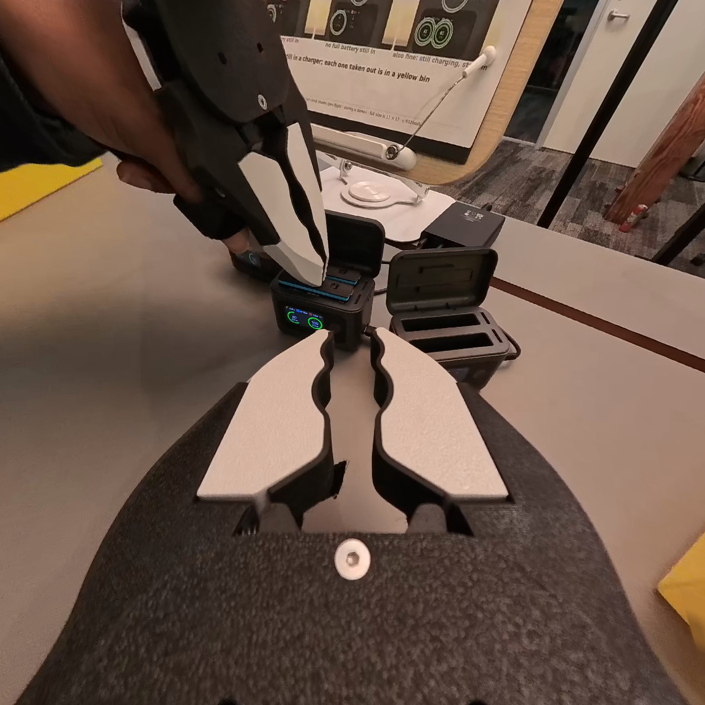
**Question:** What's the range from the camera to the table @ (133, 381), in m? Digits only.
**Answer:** 0.224

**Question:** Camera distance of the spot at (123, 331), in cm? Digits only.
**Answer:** 25.5

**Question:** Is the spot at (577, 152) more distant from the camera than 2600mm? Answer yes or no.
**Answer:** no

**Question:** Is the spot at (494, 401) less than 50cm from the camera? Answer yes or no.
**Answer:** yes

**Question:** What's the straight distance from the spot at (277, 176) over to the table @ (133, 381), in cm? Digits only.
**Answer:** 18.3

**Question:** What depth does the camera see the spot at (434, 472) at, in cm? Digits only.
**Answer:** 6.8

